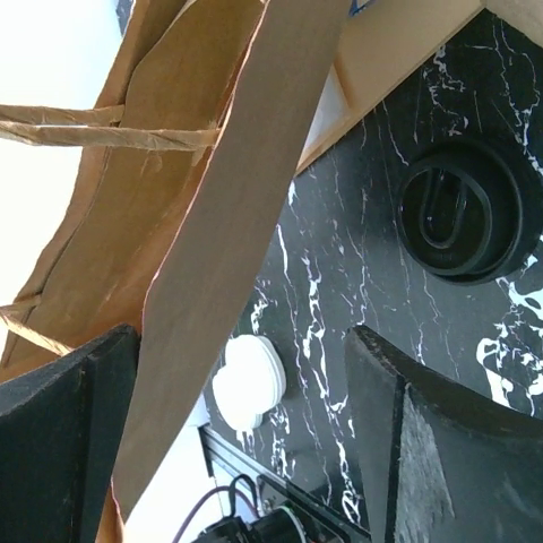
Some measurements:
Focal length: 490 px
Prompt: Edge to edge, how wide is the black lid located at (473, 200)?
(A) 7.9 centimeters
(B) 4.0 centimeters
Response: (A) 7.9 centimeters

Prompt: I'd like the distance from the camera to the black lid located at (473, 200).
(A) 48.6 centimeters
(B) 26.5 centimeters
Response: (B) 26.5 centimeters

